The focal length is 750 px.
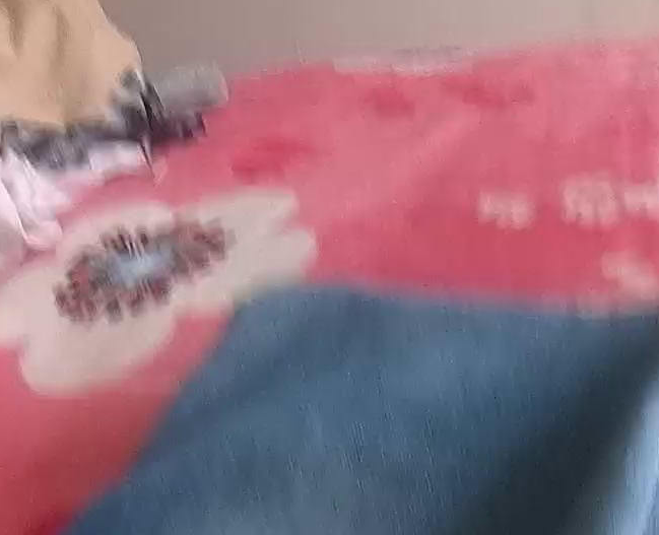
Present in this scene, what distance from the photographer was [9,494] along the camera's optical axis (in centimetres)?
31.3

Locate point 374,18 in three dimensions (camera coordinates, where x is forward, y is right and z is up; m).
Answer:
(1.640, 0.084, 0.561)

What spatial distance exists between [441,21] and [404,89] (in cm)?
88.5

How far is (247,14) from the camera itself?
1741 mm

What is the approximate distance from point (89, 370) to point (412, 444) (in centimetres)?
23.6

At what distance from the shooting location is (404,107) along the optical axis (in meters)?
0.732

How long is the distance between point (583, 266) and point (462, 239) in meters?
0.079

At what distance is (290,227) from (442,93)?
317 mm

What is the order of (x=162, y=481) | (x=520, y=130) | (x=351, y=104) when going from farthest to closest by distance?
(x=351, y=104)
(x=520, y=130)
(x=162, y=481)

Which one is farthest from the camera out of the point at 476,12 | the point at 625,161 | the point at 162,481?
the point at 476,12

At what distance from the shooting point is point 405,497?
199 mm

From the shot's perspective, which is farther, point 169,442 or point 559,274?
point 559,274

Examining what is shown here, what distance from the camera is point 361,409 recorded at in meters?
0.228

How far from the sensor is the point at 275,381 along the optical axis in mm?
246

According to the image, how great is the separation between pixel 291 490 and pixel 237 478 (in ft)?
0.057

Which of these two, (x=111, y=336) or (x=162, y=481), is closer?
(x=162, y=481)

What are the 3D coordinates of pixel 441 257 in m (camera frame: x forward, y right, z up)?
(0.412, 0.061, 0.006)

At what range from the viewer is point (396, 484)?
0.204m

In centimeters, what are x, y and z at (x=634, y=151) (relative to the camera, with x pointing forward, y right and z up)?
(50.7, 21.2, 8.9)

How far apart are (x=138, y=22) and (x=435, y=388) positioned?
6.025ft

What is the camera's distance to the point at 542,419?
8.02 inches

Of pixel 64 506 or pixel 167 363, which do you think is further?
pixel 167 363

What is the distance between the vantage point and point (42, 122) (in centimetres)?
63.4
